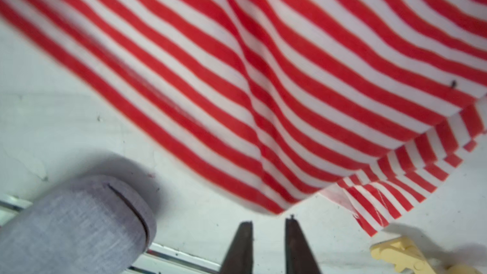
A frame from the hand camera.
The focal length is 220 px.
Moving the gripper 0.04 m ahead, are its fingertips carried past the grey felt case near (62, 231)?
A: Yes
B: No
A: Yes
Relative to the grey felt case near (62, 231), is the gripper positioned on the left or the right in this image?
A: left
B: right
B: right
Moving the grey felt case near (62, 231) horizontally to reach the pale yellow toy near (423, 272): right or left?
A: left
B: right
B: right
Considering only vertical motion in the image, which direction moves the gripper toward the pale yellow toy near (423, 272)?
A: down
B: up
A: down
